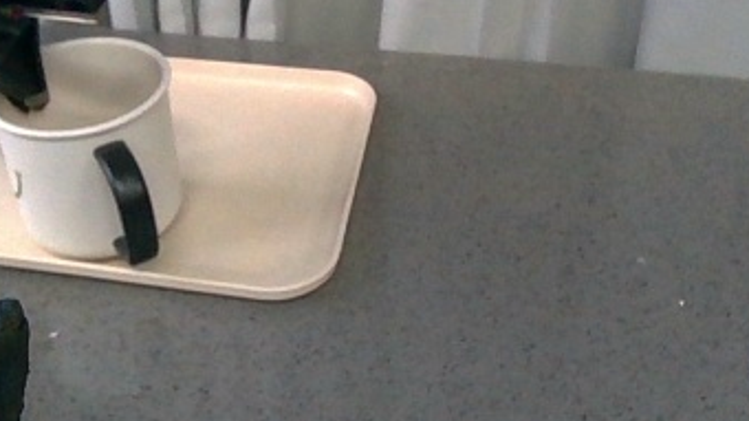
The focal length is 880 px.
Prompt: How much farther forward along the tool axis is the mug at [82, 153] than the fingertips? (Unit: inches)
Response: 11.2 inches.

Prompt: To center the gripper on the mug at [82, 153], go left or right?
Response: Left.

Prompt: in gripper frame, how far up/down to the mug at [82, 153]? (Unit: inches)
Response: Down 5.9 inches.

